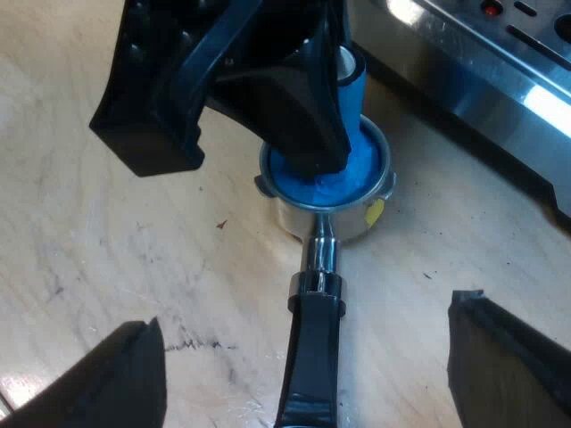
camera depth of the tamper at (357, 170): 23.8 centimetres
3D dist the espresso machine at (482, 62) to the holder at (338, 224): 9.9 centimetres
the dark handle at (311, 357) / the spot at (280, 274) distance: 5.3 centimetres
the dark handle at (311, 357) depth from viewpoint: 22.2 centimetres
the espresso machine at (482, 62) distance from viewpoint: 25.2 centimetres
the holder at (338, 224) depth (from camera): 25.0 centimetres
